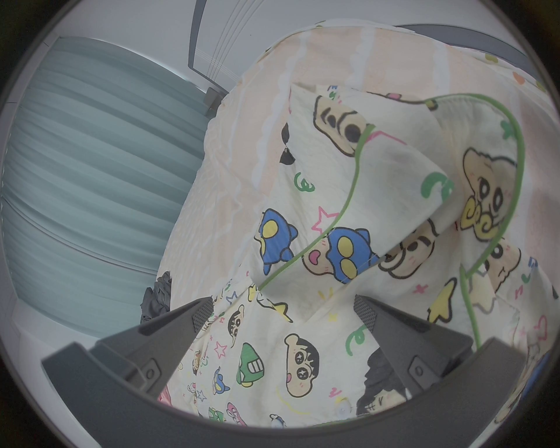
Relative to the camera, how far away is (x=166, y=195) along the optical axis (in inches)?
42.50

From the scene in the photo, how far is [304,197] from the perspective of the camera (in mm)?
117

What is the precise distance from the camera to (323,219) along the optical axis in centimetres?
10.3

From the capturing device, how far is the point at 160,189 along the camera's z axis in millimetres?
1027

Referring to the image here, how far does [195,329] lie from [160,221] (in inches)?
57.26

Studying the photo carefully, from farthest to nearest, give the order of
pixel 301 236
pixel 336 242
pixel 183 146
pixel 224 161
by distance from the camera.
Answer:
1. pixel 183 146
2. pixel 224 161
3. pixel 301 236
4. pixel 336 242

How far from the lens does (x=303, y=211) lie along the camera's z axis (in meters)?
0.119

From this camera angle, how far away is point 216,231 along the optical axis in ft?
0.910

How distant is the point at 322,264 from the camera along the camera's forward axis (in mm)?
102

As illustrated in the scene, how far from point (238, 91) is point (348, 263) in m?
0.295

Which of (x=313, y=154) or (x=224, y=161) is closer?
(x=313, y=154)

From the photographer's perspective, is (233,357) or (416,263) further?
(233,357)

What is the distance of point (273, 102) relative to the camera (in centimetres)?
13.6

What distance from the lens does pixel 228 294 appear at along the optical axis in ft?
0.584

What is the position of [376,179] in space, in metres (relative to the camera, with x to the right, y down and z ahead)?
(0.052, -0.024, 0.070)

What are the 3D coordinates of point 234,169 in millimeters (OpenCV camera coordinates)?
(-62, -76, 196)

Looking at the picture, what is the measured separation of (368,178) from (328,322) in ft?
0.315

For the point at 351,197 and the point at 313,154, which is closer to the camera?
the point at 351,197

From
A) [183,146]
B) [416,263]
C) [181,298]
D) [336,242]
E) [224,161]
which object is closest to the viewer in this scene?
[416,263]

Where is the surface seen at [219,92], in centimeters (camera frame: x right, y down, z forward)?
(-41.0, -90.5, 78.8)

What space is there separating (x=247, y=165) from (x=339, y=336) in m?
0.186

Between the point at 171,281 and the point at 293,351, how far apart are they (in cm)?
66.4
